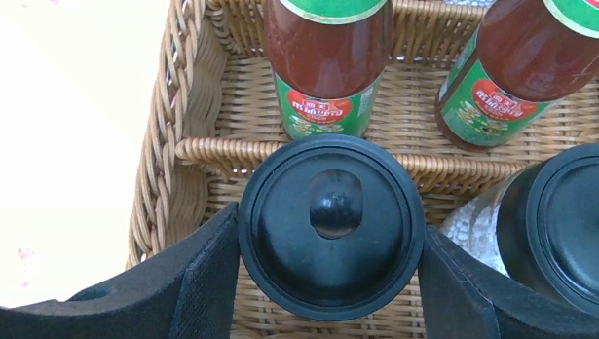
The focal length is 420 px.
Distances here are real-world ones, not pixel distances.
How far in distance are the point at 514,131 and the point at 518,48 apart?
2.86 inches

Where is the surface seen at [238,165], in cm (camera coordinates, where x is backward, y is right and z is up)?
(-21.8, -3.0, 0.2)

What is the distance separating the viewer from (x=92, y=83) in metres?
0.29

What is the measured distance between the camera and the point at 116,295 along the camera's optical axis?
7.7 centimetres

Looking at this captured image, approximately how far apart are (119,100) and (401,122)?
0.18 metres

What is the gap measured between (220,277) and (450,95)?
17.1 cm

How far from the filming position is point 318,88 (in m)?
0.17

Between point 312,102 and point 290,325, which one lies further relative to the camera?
point 290,325

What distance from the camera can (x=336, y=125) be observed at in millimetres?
204

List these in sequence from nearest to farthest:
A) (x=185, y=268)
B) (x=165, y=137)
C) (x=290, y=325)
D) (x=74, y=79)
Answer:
(x=185, y=268) < (x=165, y=137) < (x=290, y=325) < (x=74, y=79)

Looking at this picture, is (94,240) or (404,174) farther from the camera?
(94,240)

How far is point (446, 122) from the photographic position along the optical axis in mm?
240

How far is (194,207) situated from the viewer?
23.4 cm

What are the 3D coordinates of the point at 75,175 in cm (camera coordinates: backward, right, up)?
(-27.4, -13.7, -0.4)

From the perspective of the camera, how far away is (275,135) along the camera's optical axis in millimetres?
264

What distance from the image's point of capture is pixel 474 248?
0.17m

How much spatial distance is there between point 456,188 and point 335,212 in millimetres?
148

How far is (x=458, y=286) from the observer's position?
88 mm

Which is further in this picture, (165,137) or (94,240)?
(94,240)

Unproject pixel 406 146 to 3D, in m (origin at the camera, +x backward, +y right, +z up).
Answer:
(-0.260, 0.068, 0.014)

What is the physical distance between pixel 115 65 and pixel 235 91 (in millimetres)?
85

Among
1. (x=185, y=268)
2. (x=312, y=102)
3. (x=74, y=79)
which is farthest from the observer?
(x=74, y=79)

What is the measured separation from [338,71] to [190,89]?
0.306ft
